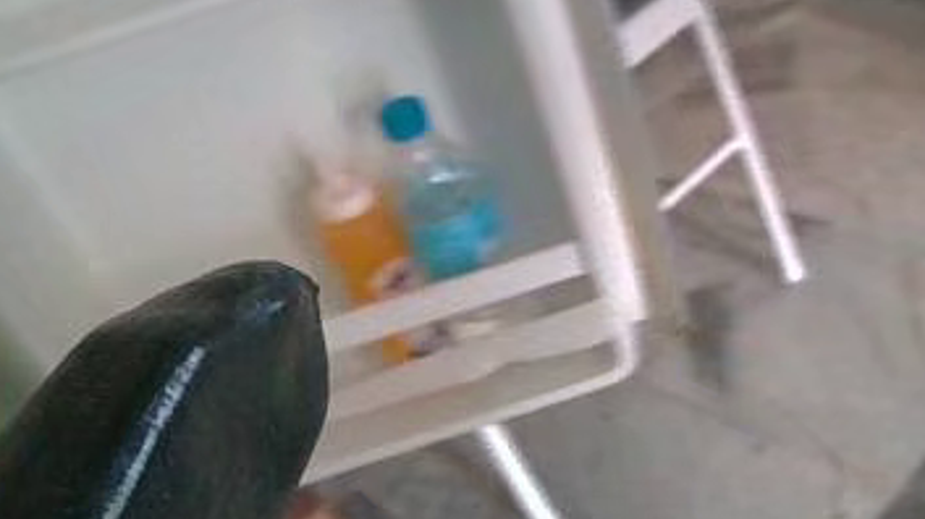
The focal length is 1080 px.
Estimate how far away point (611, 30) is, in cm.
64.9
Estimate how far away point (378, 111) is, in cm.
63.1
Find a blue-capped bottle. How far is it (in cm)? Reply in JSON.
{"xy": [444, 190], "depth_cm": 64.8}
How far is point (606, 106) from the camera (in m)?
0.669
